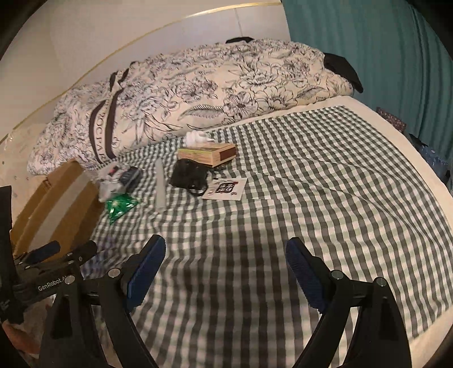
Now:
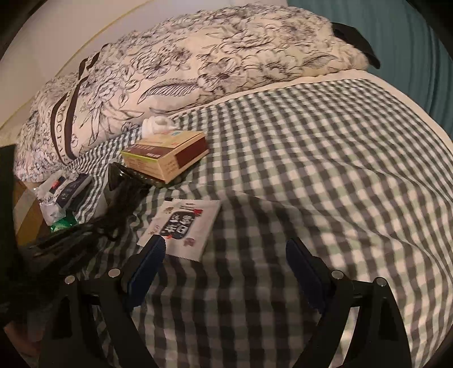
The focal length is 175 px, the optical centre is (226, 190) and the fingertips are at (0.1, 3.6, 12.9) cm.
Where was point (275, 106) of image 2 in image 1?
[276, 129]
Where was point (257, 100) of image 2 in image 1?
[264, 125]
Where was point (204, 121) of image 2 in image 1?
[229, 137]
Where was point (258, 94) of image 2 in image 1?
[265, 120]
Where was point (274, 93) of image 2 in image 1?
[276, 120]
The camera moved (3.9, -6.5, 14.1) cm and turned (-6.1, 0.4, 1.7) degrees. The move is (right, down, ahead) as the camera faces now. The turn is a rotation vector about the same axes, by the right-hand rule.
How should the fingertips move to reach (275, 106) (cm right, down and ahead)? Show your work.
In image 1: (276, 129)
Lens distortion: too large to triangulate
Estimated depth ≈ 24.5 cm
Right of the camera ≈ 7.7 cm
Down from the camera ≈ -13.1 cm
Offset = (right, down, depth) − fingertips = (7.7, -13.1, 24.5) − (0.1, 3.6, 12.9) = (7.6, -16.7, 11.6) cm
Would the fingertips close on that exact spot? no
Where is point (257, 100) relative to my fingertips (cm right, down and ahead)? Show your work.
In image 1: (264, 125)
Lens distortion: too large to triangulate
Estimated depth ≈ 27.0 cm
Right of the camera ≈ 5.3 cm
Down from the camera ≈ -15.3 cm
Offset = (right, down, depth) − fingertips = (5.3, -15.3, 27.0) − (0.1, 3.6, 12.9) = (5.2, -18.9, 14.1) cm
Would the fingertips close on that exact spot? no
